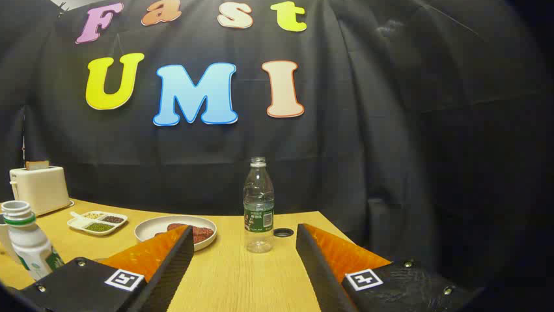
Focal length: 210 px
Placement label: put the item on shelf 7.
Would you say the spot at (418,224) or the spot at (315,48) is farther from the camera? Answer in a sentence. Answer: Between the spot at (315,48) and the spot at (418,224), the one that lies farther from the camera is the spot at (315,48).
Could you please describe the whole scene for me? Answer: A light wooden table stands in front of a black cloth backdrop decorated with large colorful letters. On the table are a clear bottle, a plate of reddish-brown food, a white divided dish, a white bottle and a white toaster-like appliance. Two gripper fingers with orange parts and square black-and-white markers reach in from the bottom.
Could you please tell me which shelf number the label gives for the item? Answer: The label says the item should go on shelf 7.
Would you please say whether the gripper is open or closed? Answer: It is open
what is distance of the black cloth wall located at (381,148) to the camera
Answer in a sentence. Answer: In camera coordinates, the black cloth wall located at (381,148) has a depth of 77.7 cm.
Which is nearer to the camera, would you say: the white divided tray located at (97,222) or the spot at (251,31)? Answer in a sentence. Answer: Of the white divided tray located at (97,222) and the spot at (251,31), the one in front from the camera's view is the white divided tray located at (97,222).
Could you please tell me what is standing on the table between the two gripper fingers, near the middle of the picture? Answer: A clear plastic bottle
